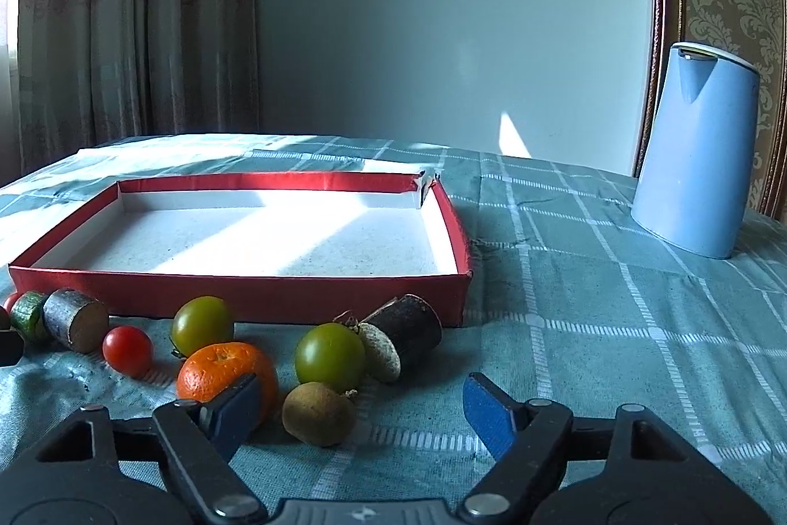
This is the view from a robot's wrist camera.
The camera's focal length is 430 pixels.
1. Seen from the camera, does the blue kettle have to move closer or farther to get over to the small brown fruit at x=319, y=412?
closer
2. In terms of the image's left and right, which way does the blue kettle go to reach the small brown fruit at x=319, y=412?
left
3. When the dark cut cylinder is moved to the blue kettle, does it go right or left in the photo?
right
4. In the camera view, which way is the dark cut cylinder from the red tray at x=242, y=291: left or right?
left
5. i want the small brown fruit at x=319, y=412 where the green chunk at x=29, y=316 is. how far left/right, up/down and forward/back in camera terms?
0.18 metres left; 0.03 metres up; 0.04 metres forward
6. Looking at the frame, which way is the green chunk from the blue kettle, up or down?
down
